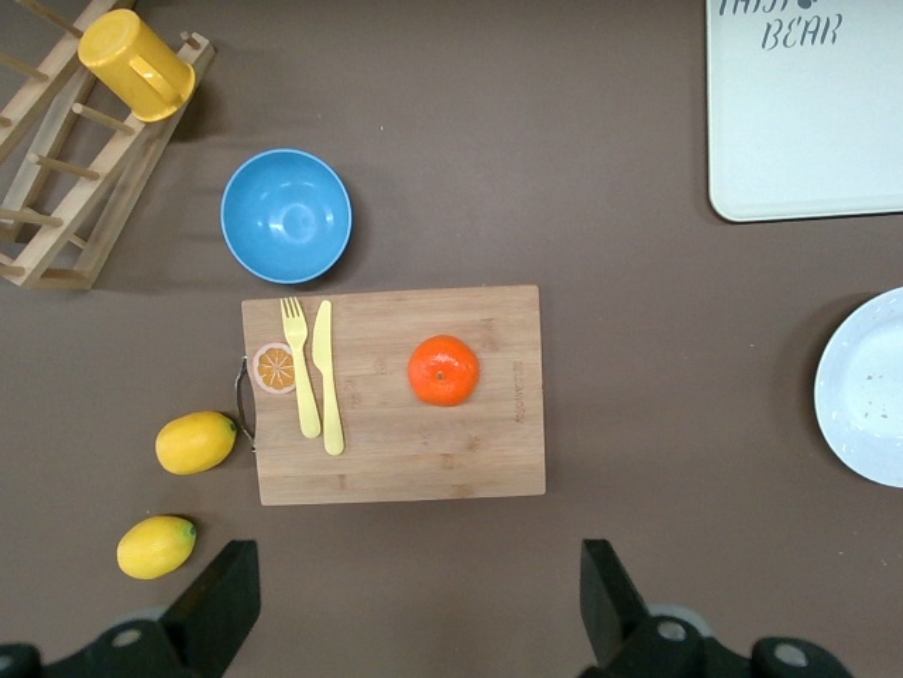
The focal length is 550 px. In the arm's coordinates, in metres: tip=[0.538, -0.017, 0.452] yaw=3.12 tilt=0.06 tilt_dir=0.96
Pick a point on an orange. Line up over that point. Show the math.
Orange: at (443, 366)
Spot straight below the gripper: (459, 351)
Gap right in the picture ~ -0.017 m
Gap up in the picture ~ -0.014 m
Picture right, in the arm's axes = (cos(yaw), sin(yaw)) = (cos(3.12), sin(3.12)) = (-1.000, 0.022)
Picture up, in the arm's axes = (-sin(yaw), cos(yaw)) = (-0.022, -1.000)
Move = gap right * picture right + gap up * picture up = -0.017 * (-1.000, 0.022) + (-0.014) * (-0.022, -1.000) = (0.017, 0.014) m
Target = tip + move = (0.538, -0.017) + (0.017, 0.014) = (0.555, -0.003) m
Length of the move = sqrt(0.017**2 + 0.014**2) = 0.022 m
Lined up before the move (within 0.02 m)? 0.022 >= 0.02, so no
